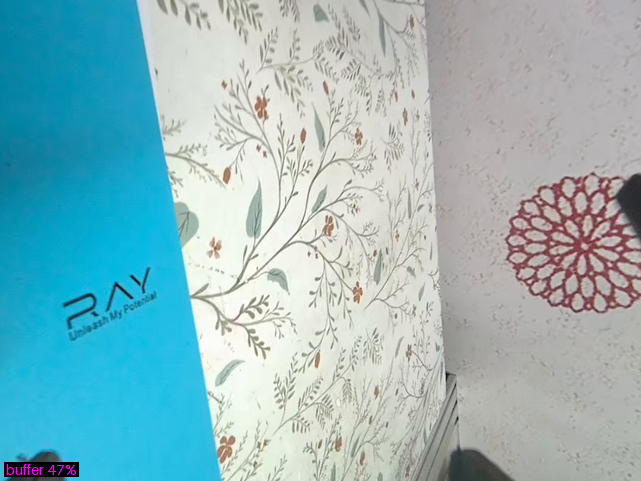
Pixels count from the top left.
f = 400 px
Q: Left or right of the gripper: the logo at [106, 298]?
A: left
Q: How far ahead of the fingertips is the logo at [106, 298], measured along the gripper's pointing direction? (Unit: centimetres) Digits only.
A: 6.6
